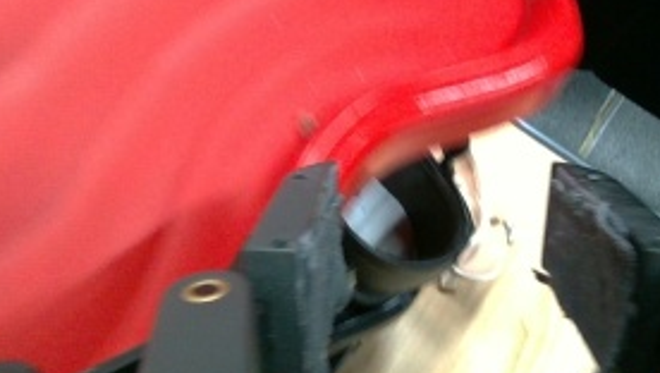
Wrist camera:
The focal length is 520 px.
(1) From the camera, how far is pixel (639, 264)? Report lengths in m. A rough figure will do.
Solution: 0.07 metres
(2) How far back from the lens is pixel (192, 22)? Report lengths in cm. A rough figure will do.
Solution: 13 centimetres
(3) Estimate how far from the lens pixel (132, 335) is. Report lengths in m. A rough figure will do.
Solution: 0.12 metres
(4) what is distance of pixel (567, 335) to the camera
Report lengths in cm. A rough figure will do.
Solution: 45 centimetres
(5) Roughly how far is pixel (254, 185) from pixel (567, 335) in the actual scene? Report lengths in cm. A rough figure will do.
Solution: 41 centimetres
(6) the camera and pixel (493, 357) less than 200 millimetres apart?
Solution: No
